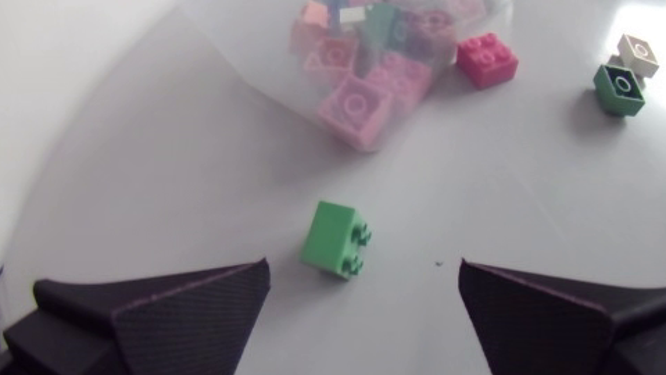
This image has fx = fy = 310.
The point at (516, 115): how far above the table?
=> Its height is 0.0 cm.
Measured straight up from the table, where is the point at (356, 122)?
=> It's 2.6 cm up.
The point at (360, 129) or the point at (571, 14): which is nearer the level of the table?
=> It's the point at (571, 14).
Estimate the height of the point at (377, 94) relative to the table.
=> Its height is 2.9 cm.
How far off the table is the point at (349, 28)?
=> Its height is 2.9 cm.
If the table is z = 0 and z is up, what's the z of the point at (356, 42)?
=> It's 2.6 cm up.
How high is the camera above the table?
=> It's 16.7 cm up.
